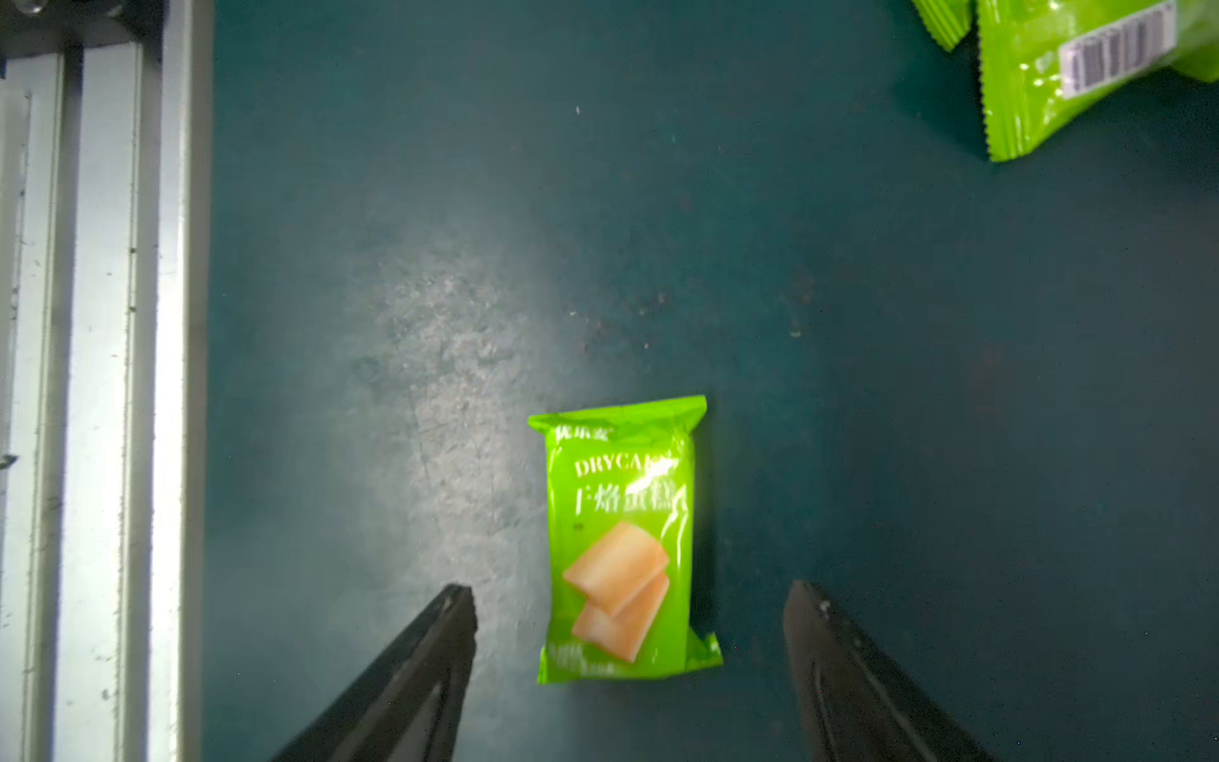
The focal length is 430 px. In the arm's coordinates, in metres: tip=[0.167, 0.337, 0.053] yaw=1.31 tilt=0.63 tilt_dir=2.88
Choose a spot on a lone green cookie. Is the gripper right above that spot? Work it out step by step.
Lone green cookie: at (625, 541)
Spot straight below the gripper: (618, 587)
Offset right in the image ~ 0.002 m
Offset up in the image ~ 0.011 m
Image right, in the arm's axes = (cos(yaw), sin(yaw)) = (cos(1.31), sin(1.31)) = (0.258, 0.966)
Image up, in the arm's axes = (-sin(yaw), cos(yaw)) = (-0.966, 0.258)
Move = offset right * image right + offset up * image up = 0.002 * (0.258, 0.966) + 0.011 * (-0.966, 0.258) = (-0.010, 0.005) m
Goal = tip + move = (0.167, 0.337) + (-0.010, 0.005) = (0.157, 0.342) m
Distance to move = sqrt((-0.010)**2 + 0.005**2) = 0.011 m
Lined up (within 0.02 m)? 0.011 < 0.02, so yes
